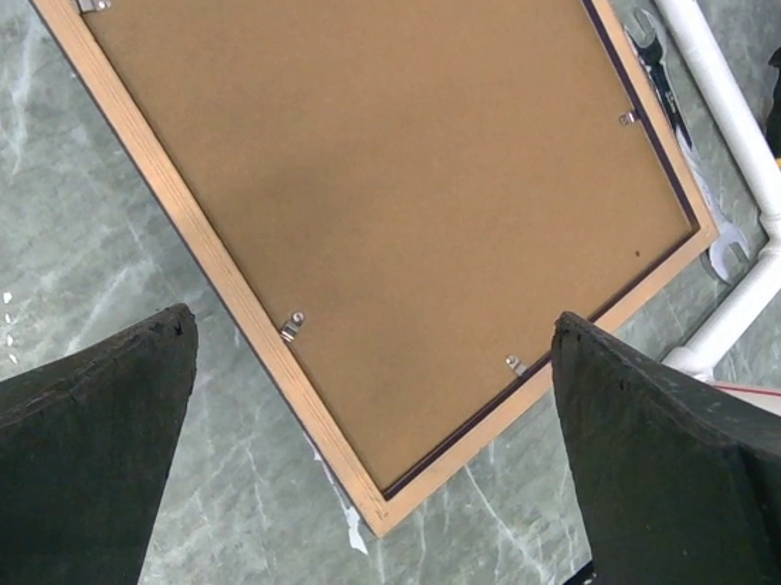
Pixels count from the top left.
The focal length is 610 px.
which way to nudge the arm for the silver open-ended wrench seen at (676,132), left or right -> Right
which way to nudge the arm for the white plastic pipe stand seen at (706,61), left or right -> Right
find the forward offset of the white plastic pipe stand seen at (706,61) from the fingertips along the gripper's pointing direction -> 33.1 centimeters
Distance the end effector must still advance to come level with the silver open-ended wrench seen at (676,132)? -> 28.6 centimeters
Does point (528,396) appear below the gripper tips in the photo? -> Yes
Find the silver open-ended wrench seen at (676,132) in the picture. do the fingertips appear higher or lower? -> Lower
